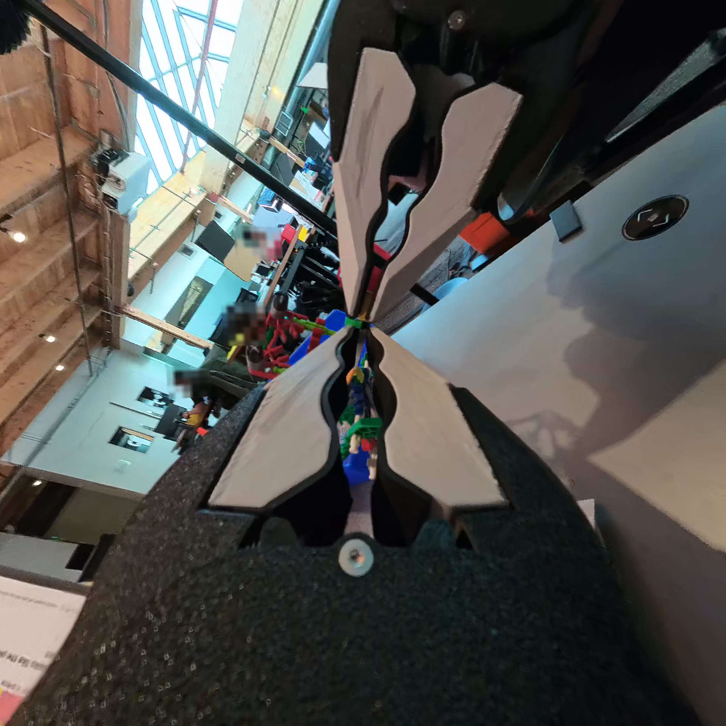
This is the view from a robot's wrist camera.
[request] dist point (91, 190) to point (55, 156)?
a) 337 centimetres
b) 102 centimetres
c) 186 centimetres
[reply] b)
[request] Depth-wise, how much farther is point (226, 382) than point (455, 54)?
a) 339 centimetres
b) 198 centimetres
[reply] a)
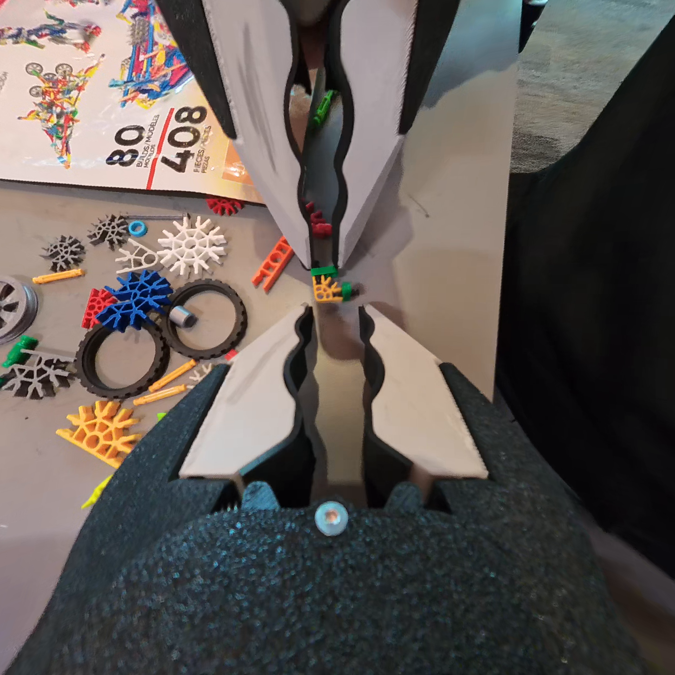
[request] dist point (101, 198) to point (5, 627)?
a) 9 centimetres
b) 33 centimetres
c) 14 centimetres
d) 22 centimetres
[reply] d)
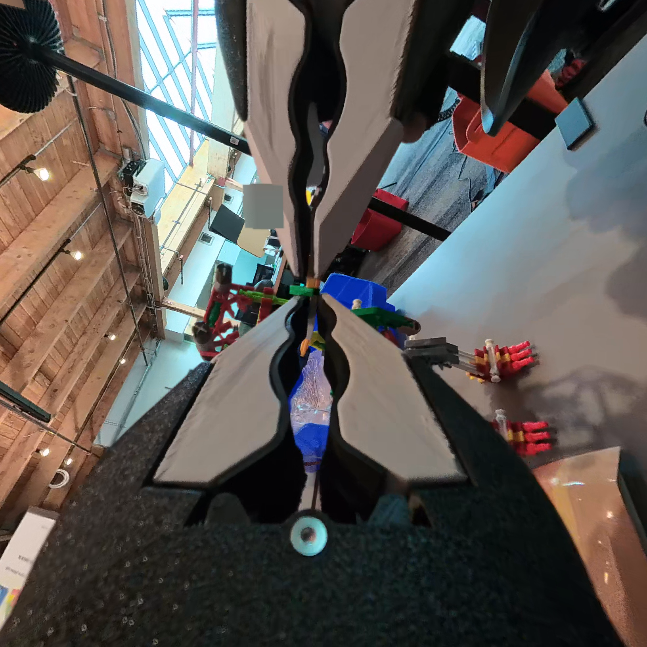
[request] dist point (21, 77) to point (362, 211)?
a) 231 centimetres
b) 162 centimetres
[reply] b)
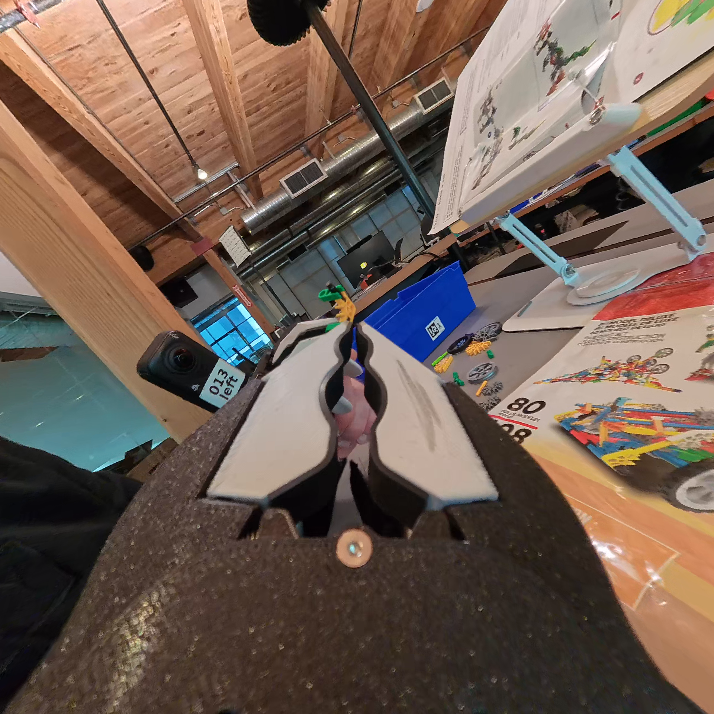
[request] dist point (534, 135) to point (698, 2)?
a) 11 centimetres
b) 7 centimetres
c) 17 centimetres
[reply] a)
